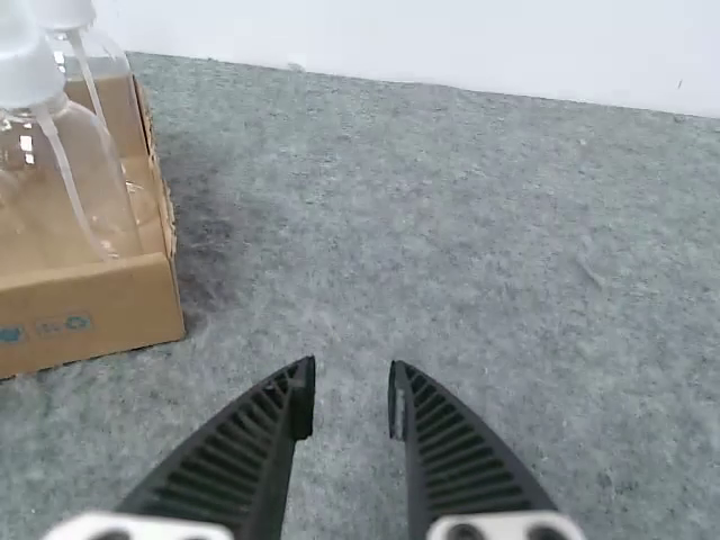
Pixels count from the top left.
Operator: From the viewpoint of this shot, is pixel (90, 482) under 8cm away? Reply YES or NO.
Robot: NO
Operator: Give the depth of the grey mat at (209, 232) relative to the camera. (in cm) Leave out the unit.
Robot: 28.3
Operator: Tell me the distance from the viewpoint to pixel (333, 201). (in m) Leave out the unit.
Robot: 0.313
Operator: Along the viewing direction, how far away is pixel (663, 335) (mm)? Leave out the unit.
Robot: 274
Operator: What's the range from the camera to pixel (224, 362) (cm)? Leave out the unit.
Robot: 23.2
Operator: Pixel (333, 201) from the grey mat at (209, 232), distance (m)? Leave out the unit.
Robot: 0.076
